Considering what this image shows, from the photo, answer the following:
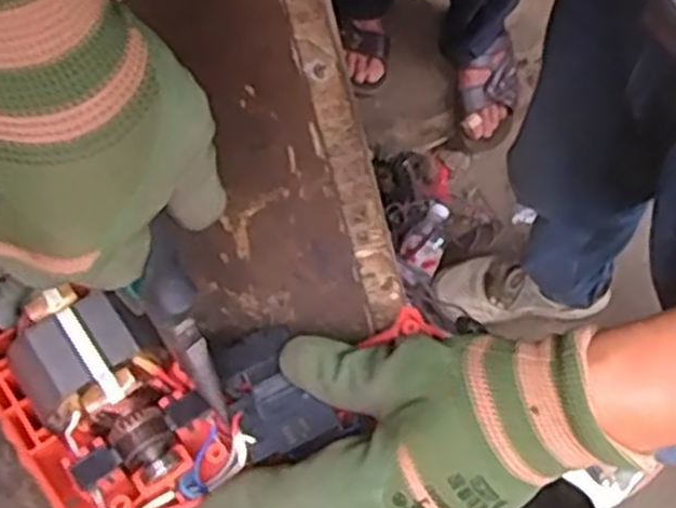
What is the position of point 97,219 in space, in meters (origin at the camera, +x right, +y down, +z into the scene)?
(-0.073, -0.011, 0.269)

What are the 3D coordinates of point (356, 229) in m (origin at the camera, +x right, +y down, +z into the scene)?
(0.012, -0.014, 0.456)

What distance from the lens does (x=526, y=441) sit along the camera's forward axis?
32.9cm

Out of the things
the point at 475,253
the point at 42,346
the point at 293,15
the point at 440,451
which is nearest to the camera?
the point at 440,451

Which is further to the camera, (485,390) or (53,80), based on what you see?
(485,390)

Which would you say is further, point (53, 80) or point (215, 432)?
point (215, 432)

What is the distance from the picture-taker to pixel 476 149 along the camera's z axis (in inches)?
54.41

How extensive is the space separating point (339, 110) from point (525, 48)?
98.3cm

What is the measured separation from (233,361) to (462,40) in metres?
0.984

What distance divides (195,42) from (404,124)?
2.966 ft

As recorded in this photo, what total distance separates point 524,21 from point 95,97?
48.52 inches

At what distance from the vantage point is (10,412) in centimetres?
38.4

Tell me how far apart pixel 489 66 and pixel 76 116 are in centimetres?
115.6

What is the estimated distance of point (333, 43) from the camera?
1.665 ft

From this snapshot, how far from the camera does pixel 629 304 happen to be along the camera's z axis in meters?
1.208

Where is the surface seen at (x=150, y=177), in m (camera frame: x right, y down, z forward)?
(-0.059, -0.025, 0.277)

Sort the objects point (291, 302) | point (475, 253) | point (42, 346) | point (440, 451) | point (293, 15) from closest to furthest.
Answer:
1. point (440, 451)
2. point (42, 346)
3. point (291, 302)
4. point (293, 15)
5. point (475, 253)

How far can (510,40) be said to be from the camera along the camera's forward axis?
1.322 metres

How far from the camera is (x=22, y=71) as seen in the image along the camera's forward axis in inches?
9.59

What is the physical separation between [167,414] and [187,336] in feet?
0.164

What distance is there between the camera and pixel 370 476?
33.0cm

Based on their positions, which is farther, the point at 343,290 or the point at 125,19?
the point at 343,290

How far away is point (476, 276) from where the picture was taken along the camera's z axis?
4.148 ft
